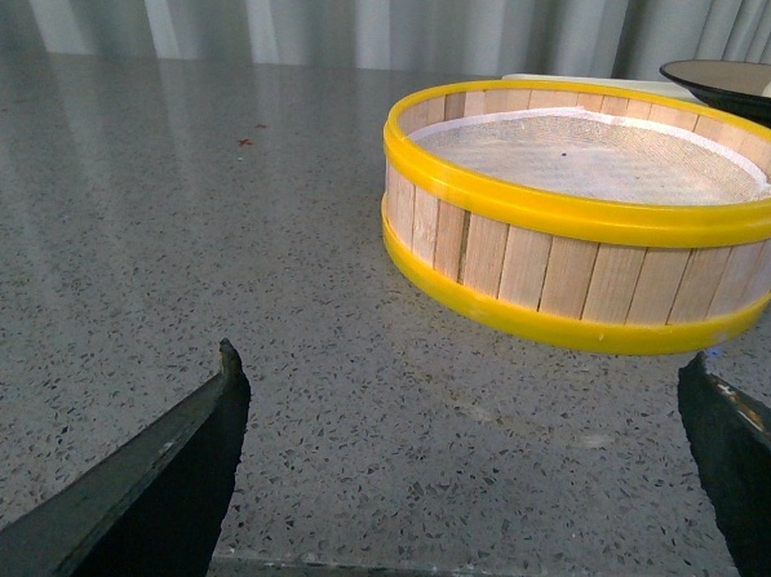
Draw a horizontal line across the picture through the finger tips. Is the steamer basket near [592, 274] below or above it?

Above

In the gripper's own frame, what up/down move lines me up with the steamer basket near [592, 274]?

31 millimetres down

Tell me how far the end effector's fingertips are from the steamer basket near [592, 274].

Approx. 118 millimetres

